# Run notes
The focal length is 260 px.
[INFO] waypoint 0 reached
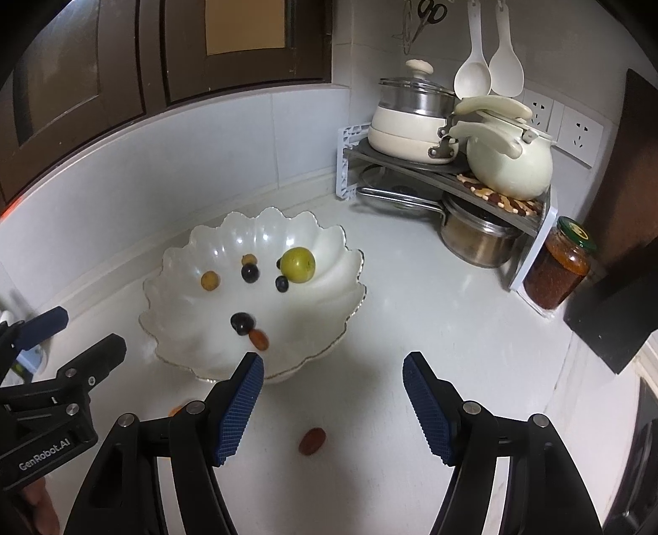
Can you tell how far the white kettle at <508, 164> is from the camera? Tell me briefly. Estimated at 0.286 m.
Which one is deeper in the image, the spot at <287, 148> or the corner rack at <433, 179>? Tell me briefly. Probably the spot at <287, 148>.
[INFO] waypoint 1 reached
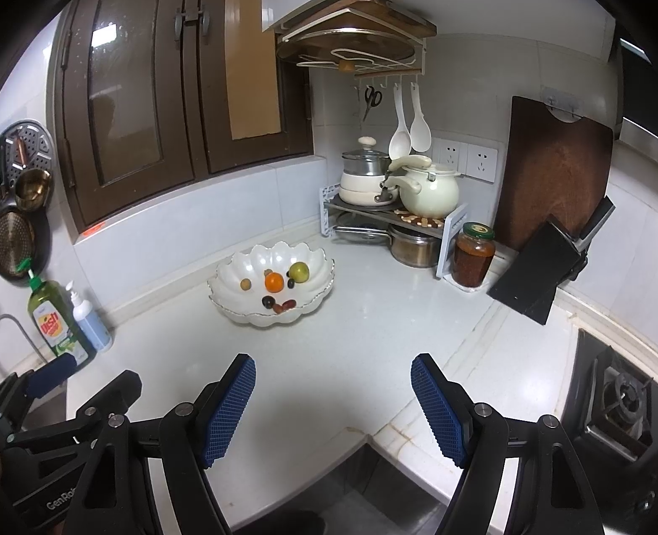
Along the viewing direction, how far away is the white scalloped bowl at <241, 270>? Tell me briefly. That's 0.622 m.
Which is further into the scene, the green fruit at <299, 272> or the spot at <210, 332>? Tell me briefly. The green fruit at <299, 272> is more distant.
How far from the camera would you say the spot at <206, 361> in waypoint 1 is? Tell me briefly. 0.428 m.
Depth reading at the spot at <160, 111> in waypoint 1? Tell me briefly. That's 0.464 m.
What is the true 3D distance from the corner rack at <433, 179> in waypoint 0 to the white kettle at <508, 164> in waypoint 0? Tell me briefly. Looks like 0.123 m.
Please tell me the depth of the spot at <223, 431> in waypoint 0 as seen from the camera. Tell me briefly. The camera is 0.061 m from the spot at <223, 431> in waypoint 0.
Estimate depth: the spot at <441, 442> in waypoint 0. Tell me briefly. Depth: 0.061 m.
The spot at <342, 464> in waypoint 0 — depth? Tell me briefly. The camera is 0.194 m from the spot at <342, 464> in waypoint 0.
